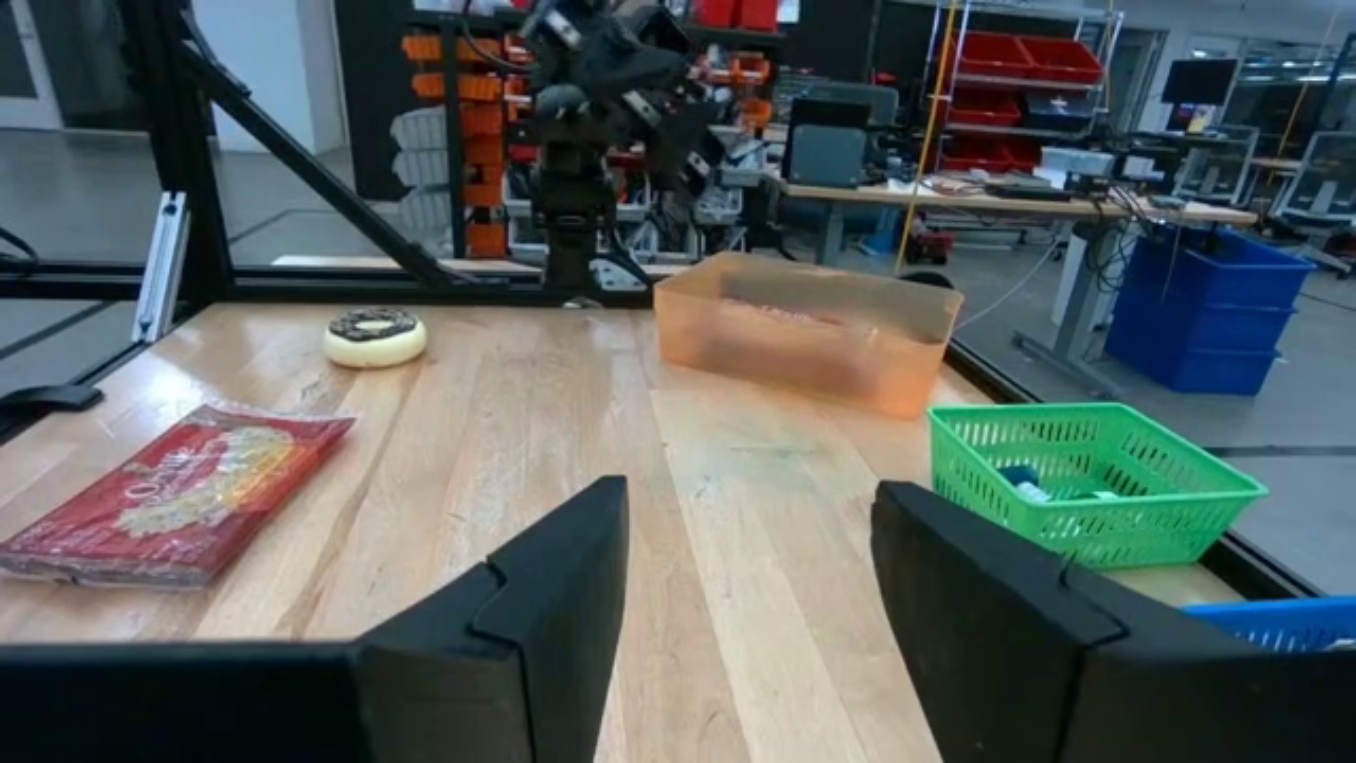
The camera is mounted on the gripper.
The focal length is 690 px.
To reach the donut, does the blue basket seen at column 1225, row 272 need to go left or right, judging by the image?
Answer: Left
Compared with the blue basket seen at column 1225, row 272, which side is the red popcorn packet on in the image, left or right?
Answer: Left
Suppose the fingers open to 100 millimetres. Is the donut too wide to slip between them? Reply YES or NO.
Answer: NO
camera-relative depth of the red popcorn packet versus the blue basket seen at column 1225, row 272: farther or closer?
Answer: Closer
When the red popcorn packet is moved over to the donut, does it end up farther from the camera or closer to it?
Answer: Farther
Image question: is the red popcorn packet up or down from the blue basket seen at column 1225, row 272?
Answer: Down
